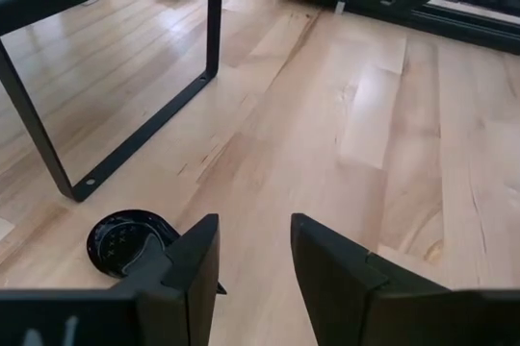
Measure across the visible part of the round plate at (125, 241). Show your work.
Real size ≈ 4.9 cm
Edges: (93, 261), (158, 216)
Size in the image = √((158 − 93)² + (261 − 216)²) = 79 px
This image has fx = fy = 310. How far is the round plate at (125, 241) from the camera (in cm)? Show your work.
Depth = focal length × real size / size in the image = 310 × 4.9 / 79 = 19.2 cm
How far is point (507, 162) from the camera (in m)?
0.302
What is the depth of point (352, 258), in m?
0.069
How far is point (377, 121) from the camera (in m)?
0.327
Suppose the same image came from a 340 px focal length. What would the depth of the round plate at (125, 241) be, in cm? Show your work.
Depth = focal length × real size / size in the image = 340 × 4.9 / 79 = 21.1 cm
